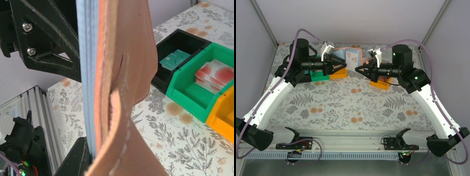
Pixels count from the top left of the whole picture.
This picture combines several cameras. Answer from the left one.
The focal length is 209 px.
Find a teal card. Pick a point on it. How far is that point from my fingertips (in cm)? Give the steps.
Where the fingertips would meet: pixel (105, 148), depth ~ 9.5 cm
Teal card: pixel (172, 58), depth ~ 64.1 cm
Ahead = object depth - fingertip depth = 64.1 - 9.5 = 54.6 cm
Right of the fingertips ~ 21.7 cm
Down from the fingertips ~ -7.9 cm
Total distance = sqrt(ahead**2 + right**2 + down**2) = sqrt(54.6**2 + 21.7**2 + (-7.9)**2) = 59.3 cm
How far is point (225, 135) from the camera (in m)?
0.42
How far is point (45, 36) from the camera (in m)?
0.16
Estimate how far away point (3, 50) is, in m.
0.17
